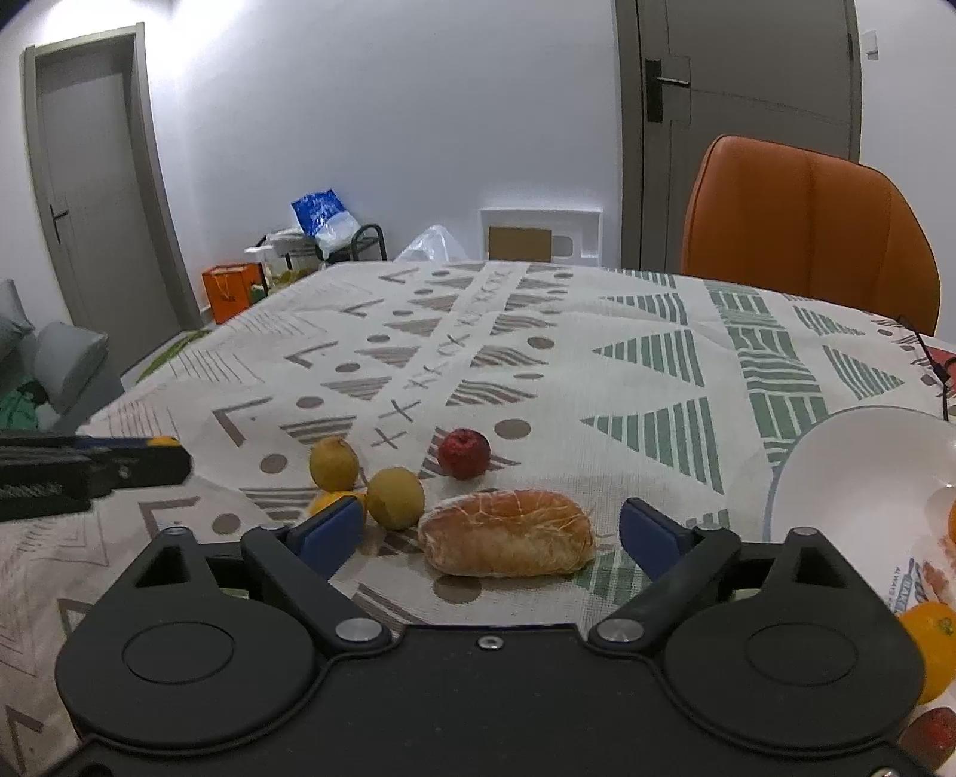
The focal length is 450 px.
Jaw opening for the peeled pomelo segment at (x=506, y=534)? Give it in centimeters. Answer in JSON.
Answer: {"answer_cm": 3.5}
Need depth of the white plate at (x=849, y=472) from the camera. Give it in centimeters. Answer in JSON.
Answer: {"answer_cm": 15.3}
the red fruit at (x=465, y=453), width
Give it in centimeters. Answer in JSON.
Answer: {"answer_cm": 2.5}
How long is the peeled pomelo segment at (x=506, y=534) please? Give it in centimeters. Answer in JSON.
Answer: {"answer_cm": 6.9}
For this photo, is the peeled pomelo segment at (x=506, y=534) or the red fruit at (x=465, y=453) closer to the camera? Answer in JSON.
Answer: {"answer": "peeled pomelo segment"}
